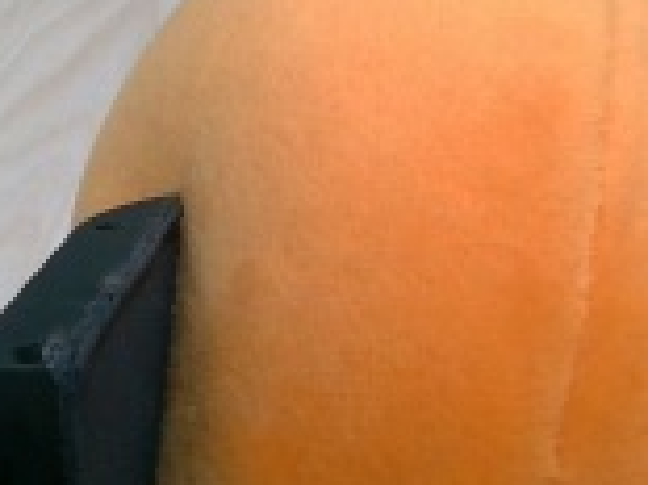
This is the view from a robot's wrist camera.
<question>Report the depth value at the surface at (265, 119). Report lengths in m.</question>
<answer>0.091</answer>
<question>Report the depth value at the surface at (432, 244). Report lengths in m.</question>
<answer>0.083</answer>
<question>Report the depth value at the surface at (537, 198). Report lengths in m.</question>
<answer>0.083</answer>
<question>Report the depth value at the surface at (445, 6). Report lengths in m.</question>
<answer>0.090</answer>
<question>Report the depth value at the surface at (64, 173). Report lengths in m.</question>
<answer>0.242</answer>
